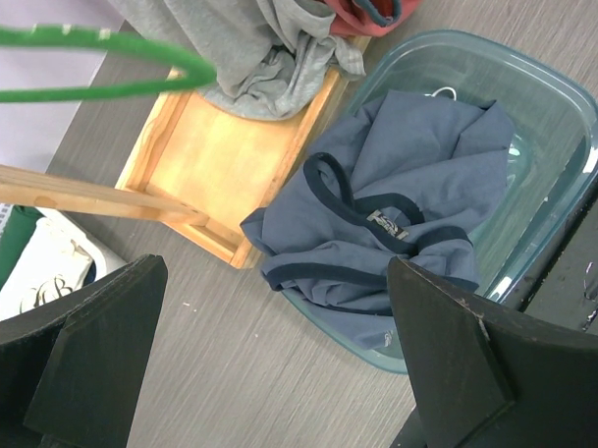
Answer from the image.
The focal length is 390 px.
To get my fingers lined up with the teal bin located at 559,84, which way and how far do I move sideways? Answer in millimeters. Measured left/right from the fingertips, the teal bin located at 559,84 sits 283 mm to the right.
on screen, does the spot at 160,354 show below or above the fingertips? In the photo, the spot at 160,354 is below the fingertips.
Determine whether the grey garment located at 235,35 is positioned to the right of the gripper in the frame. no
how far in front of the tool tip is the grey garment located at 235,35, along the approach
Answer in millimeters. Along where the gripper points, the separation between its tips and the grey garment located at 235,35 is 340 mm.
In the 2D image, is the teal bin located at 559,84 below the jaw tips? No.
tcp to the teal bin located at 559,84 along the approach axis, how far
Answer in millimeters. The fingertips would draw even with the teal bin located at 559,84 after a forward move of 263 mm.
